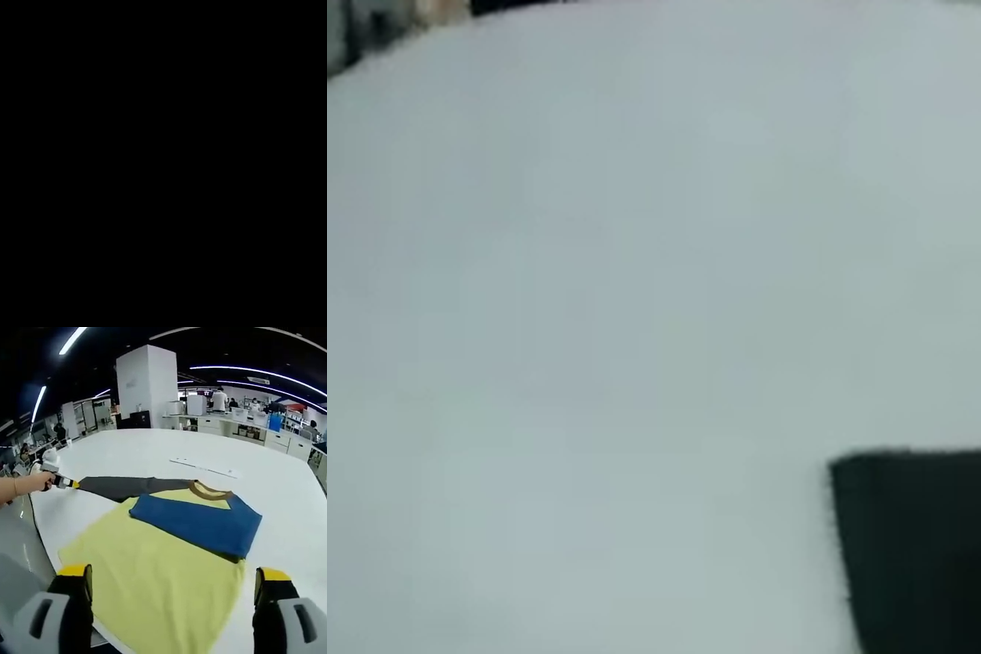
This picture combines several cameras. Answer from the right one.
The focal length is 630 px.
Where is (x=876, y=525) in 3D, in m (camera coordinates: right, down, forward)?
(0.055, 0.051, 0.146)

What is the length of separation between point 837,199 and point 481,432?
0.662 ft

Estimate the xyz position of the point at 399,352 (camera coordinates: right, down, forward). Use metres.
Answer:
(-0.125, 0.006, 0.286)

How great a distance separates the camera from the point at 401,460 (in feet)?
0.725

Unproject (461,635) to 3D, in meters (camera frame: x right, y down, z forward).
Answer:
(-0.060, 0.077, 0.155)

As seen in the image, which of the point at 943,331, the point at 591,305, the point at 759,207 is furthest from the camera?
the point at 759,207

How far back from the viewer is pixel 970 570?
12.8cm

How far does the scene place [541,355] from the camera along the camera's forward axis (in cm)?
25.5

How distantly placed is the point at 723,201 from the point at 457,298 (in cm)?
14.5

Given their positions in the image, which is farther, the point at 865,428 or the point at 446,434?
the point at 446,434

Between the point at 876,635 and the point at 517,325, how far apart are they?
0.667ft

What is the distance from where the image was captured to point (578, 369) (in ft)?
0.789

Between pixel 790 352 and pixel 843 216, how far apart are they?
102 millimetres

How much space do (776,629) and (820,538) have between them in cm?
3.0

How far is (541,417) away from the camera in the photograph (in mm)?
223

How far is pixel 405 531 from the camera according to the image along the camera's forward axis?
0.191 m

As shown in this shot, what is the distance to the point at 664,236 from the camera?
1.020 ft

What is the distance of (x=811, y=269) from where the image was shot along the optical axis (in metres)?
0.259

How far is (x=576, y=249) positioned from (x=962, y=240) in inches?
7.42

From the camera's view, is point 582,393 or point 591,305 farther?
point 591,305

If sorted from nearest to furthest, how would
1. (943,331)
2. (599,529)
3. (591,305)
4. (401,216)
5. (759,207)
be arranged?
(599,529) < (943,331) < (591,305) < (759,207) < (401,216)

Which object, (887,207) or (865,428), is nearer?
(865,428)

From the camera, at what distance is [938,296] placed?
0.225 metres
